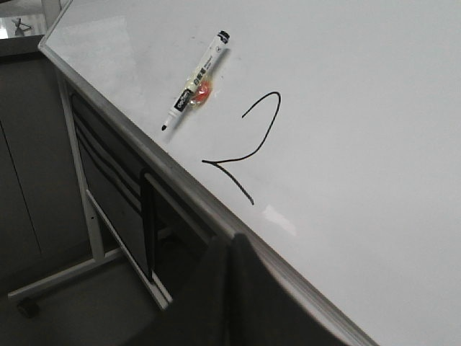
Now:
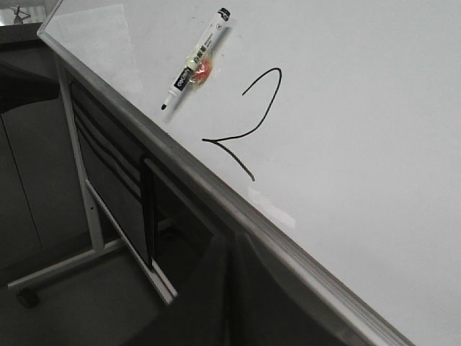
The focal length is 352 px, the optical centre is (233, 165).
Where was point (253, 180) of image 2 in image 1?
[253, 204]
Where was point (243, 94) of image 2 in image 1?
[242, 117]
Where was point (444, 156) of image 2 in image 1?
[440, 187]
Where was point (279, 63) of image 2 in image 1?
[278, 86]
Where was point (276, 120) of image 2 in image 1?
[275, 144]
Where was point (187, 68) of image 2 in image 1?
[187, 90]
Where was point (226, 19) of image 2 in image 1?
[225, 42]
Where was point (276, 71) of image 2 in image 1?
[275, 95]
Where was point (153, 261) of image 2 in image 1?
[153, 273]
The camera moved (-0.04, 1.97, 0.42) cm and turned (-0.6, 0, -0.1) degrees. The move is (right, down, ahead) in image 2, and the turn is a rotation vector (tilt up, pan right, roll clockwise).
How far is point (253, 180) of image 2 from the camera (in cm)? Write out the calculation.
Match in image 1: (253, 204)
Lens distortion: small
Without the rotation = (253, 204) rotated by (0.6, 0, 0.1) degrees = (253, 200)
Shift in y = 200 - 180 = 20 px
Pixels from centre = 200 - 165 = 35 px
Depth = (focal length · move down - pixels from centre · move ahead) / shift = (352 · 1.97 - 35 · 0.42) / 20 = (693.44 - 14.7) / 20 = 678.74 / 20 = 33.9 cm
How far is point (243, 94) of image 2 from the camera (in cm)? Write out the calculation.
Match in image 1: (242, 117)
Lens distortion: small
Without the rotation = (242, 117) rotated by (0.6, 0, 0.1) degrees = (242, 113)
Shift in y = 113 - 94 = 19 px
Pixels from centre = 113 - 165 = -52 px
Depth = (focal length · move down - pixels from centre · move ahead) / shift = (352 · 1.97 - (-52) · 0.42) / 19 = (693.44 - (-21.84)) / 19 = 715.28 / 19 = 37.6 cm
